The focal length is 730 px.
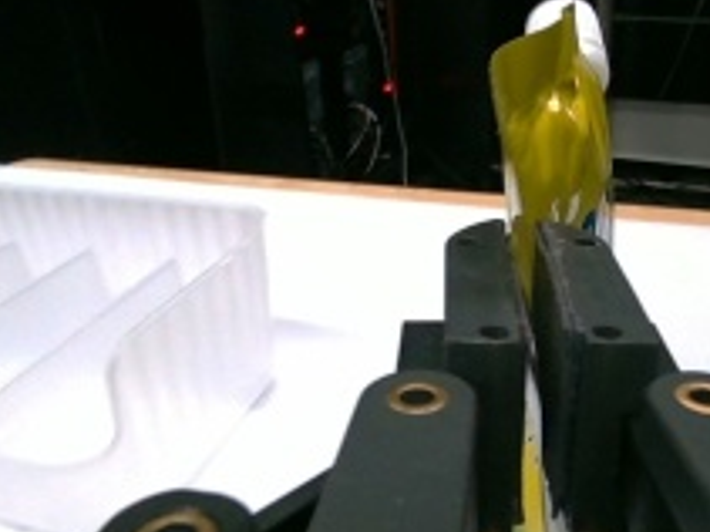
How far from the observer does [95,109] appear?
5.413 feet

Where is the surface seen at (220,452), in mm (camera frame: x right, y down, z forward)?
(-60, 85, 346)

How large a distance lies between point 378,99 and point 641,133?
785 millimetres

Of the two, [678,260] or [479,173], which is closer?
[678,260]

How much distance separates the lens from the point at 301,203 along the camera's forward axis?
1.944ft

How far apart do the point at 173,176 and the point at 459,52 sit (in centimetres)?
130.4

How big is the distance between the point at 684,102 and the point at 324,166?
0.96 m

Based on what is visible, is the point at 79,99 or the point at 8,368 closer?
the point at 8,368

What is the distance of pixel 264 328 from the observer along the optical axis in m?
0.37

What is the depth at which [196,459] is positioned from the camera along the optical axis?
0.33 meters

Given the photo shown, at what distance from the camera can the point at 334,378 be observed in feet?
1.25

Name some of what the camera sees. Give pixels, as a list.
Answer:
- pouch [553,106]

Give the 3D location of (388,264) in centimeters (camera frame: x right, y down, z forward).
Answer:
(2.4, -0.1, 48.5)

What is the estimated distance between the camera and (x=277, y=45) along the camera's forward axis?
5.457ft

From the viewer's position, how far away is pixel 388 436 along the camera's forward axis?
0.07m

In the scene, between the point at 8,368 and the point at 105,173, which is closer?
the point at 8,368

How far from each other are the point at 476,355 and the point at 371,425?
16 millimetres

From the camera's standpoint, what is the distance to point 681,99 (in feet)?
5.85
